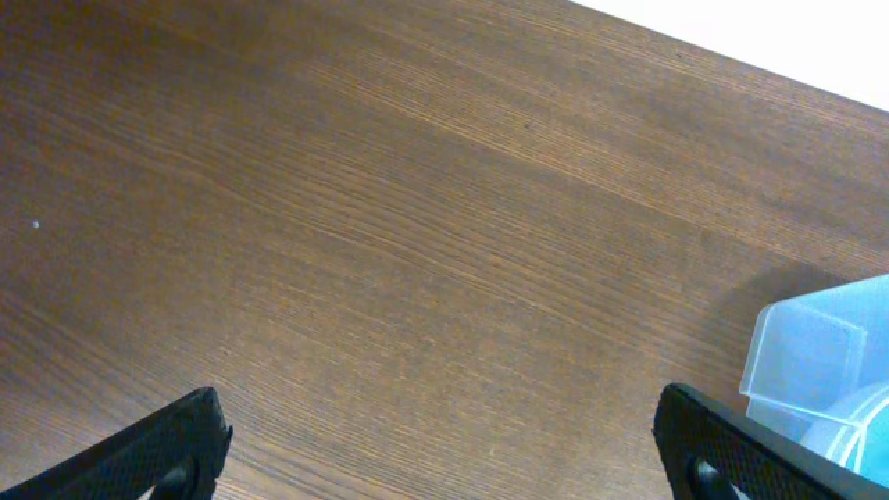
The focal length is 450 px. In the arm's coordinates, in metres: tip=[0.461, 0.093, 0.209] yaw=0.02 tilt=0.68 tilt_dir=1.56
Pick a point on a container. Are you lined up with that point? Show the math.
Container: at (816, 370)
Where the gripper would land, going straight down: (436, 372)
Offset right in the image ≈ 0.265 m
Offset up in the image ≈ 0.004 m
Image right, in the arm's axes = (cos(yaw), sin(yaw)) = (cos(0.02), sin(0.02)) = (1.000, 0.020)
Image up, in the arm's axes = (-sin(yaw), cos(yaw)) = (-0.020, 1.000)
Move = offset right × image right + offset up × image up = 0.265 × (1.000, 0.020) + 0.004 × (-0.020, 1.000) = (0.265, 0.009) m
Goal = tip + move = (0.461, 0.093) + (0.265, 0.009) = (0.726, 0.102) m
Length of the move = √(0.265² + 0.009²) = 0.265 m
Lined up (within 0.02 m)? 0.265 ≥ 0.02, so no
